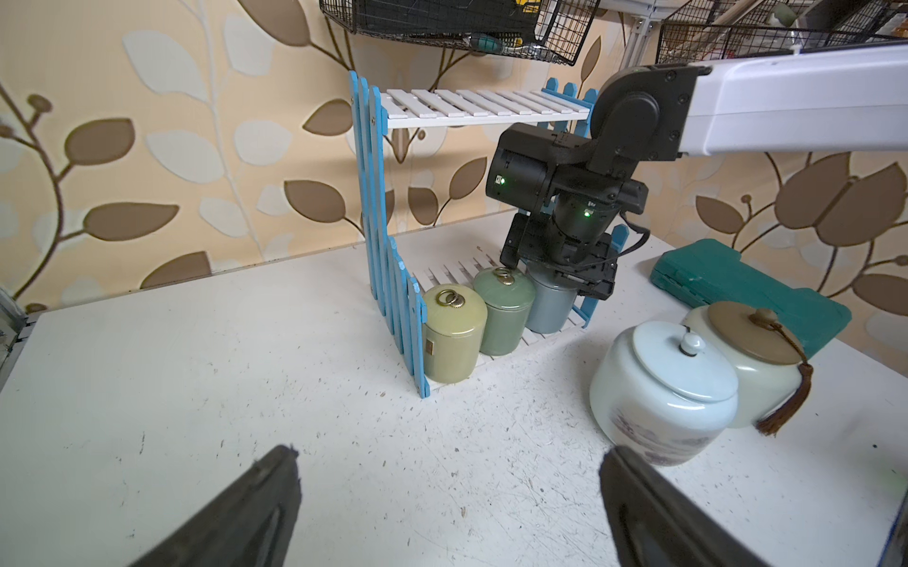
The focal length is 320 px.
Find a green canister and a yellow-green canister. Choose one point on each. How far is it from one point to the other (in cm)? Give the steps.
Green canister: at (502, 286), depth ≈ 39.0 cm
Yellow-green canister: at (455, 305), depth ≈ 35.0 cm
Difference in the image plane ≈ 6.2 cm
Depth difference = 39.0 − 35.0 = 4.0 cm
Total distance = √(difference in the image plane² + depth difference²) = √(6.2² + 4.0²) = 7.4 cm
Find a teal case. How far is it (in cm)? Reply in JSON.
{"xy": [701, 272], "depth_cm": 56.5}
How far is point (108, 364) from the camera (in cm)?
38.4
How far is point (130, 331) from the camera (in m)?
0.423
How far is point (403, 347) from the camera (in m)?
0.403
